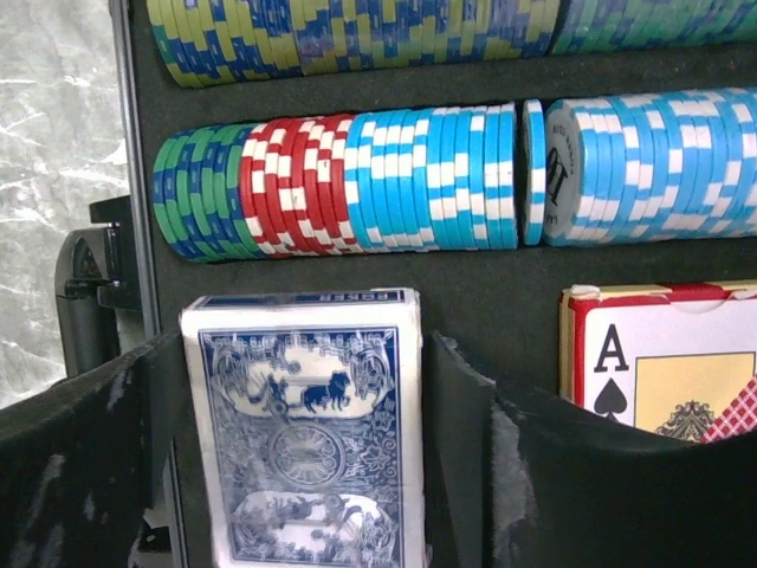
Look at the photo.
the blue card deck at (304, 360) distance (gripper tips): 4 millimetres
the red card deck at (687, 355) lateral side: Right
